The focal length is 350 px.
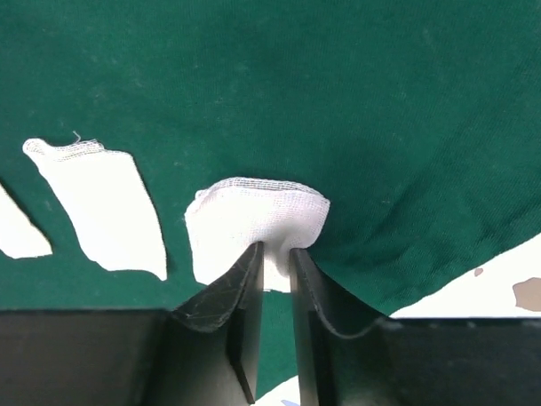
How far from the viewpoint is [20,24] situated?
113mm

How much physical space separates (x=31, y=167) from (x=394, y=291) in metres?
0.166

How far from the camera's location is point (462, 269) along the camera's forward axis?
12.9 cm

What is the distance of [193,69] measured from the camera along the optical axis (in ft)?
0.353

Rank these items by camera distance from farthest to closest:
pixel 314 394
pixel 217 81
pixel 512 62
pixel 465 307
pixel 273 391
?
pixel 273 391, pixel 465 307, pixel 217 81, pixel 512 62, pixel 314 394

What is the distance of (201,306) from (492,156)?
9.2cm

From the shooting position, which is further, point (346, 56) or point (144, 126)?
point (144, 126)

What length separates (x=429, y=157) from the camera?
106mm

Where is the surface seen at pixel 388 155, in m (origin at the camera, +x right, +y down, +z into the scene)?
(0.037, -0.015, 0.109)

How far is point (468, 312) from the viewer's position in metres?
0.149

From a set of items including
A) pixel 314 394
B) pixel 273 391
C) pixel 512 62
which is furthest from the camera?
pixel 273 391

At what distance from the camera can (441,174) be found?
10.8 cm

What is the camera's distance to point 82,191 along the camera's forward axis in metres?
0.153

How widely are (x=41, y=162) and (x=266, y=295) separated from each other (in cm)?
11.5

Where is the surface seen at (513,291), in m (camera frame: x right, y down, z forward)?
(0.097, 0.036, 0.136)

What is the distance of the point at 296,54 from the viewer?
0.097 meters

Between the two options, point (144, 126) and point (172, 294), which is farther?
point (172, 294)

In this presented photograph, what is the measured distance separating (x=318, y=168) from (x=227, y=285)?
0.049m

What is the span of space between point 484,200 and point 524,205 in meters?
0.012

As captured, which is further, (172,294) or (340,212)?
(172,294)

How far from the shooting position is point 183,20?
0.326ft

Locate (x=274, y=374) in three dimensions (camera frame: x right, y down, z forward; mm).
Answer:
(3, 108, 218)
